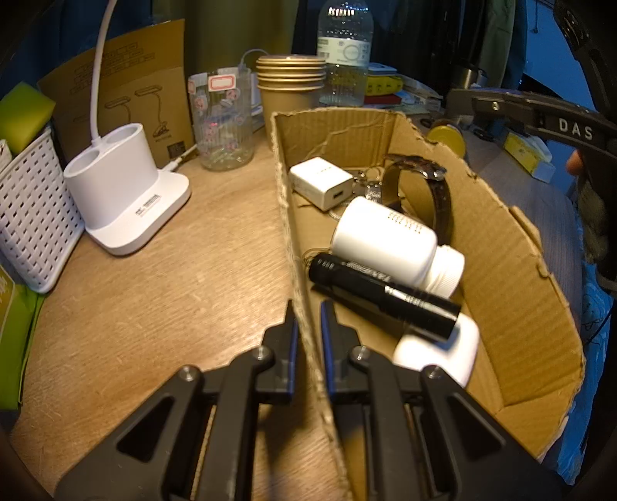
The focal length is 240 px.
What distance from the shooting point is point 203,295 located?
0.457 feet

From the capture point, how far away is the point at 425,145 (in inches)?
6.48

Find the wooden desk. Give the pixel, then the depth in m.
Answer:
(162, 300), 0.133 m

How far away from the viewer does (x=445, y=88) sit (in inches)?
17.30

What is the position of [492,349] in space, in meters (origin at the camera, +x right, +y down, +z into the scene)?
(0.123, 0.066, 0.110)

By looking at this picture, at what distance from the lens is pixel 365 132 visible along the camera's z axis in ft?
0.678

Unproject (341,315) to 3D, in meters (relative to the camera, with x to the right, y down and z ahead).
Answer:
(0.020, 0.038, 0.133)

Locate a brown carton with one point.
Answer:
(127, 88)

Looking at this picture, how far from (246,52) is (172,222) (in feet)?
0.958

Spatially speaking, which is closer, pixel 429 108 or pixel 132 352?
pixel 132 352

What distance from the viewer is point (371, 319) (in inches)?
5.19

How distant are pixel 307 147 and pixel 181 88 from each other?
0.155m

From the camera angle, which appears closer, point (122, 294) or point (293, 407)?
point (293, 407)

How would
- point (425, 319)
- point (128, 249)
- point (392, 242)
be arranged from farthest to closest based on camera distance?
point (128, 249)
point (392, 242)
point (425, 319)

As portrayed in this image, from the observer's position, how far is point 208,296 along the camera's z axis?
139 mm

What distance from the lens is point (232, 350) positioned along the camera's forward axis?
119 mm

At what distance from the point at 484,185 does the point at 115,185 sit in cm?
27.9

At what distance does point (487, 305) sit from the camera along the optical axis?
11.8cm

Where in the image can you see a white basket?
[35,227]

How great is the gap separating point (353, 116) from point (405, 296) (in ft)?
0.559
